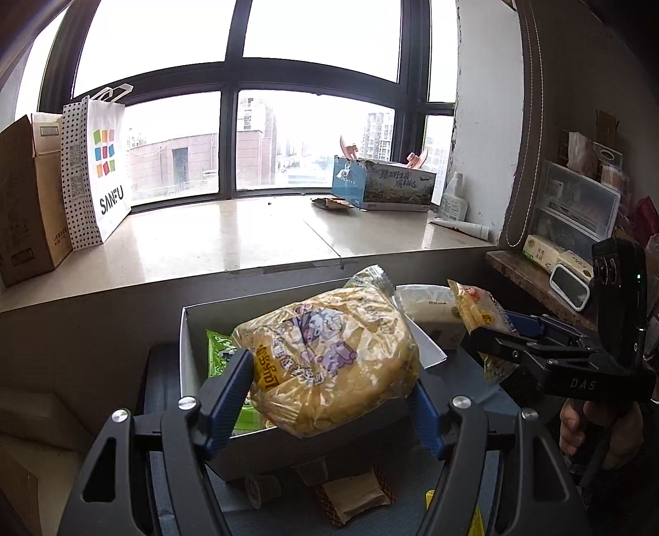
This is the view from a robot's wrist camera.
**Question:** Quick one: point [394, 217] nearer the lens than point [190, 461]?
**Answer:** No.

**Question:** Please report the distance between the lens and point [163, 334]. In metres, please. A rough figure will do. Digits only.
**Answer:** 0.39

**Question:** Between point [214, 86] and point [393, 145], which is further from where the shot was taken?
**Answer:** point [393, 145]

**Question:** Which of point [163, 320] and point [364, 314] is at the greater distance from the camera?
**Answer:** point [163, 320]

**Question:** What's the spatial distance between point [393, 145] and point [364, 314]? In metres, please. A rough figure will do. Digits only.
**Answer:** 1.10

